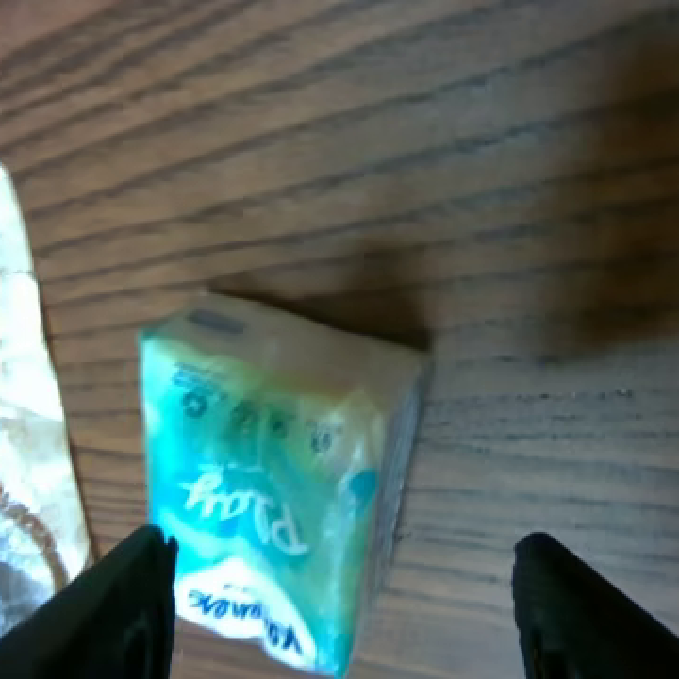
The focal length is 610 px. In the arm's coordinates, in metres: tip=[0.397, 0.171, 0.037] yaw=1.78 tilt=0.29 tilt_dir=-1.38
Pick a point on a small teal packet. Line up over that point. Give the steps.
Small teal packet: pixel (278, 395)
Where the gripper would land: (370, 529)
Error right in the image ≈ -0.017 m
Error up in the image ≈ 0.021 m
Image right, in the arm's axes = (cos(yaw), sin(yaw)) = (cos(1.78), sin(1.78)) = (-0.208, 0.978)
Image up, in the arm's axes = (-sin(yaw), cos(yaw)) = (-0.978, -0.208)
Move = error right × image right + error up × image up = -0.017 × (-0.208, 0.978) + 0.021 × (-0.978, -0.208) = (-0.017, -0.021) m
Target = tip + move = (0.397, 0.171) + (-0.017, -0.021) = (0.380, 0.150) m
Length of the move = √((-0.017)² + (-0.021)²) = 0.027 m
Lined up before moving (within 0.02 m)? 0.027 ≥ 0.02, so no
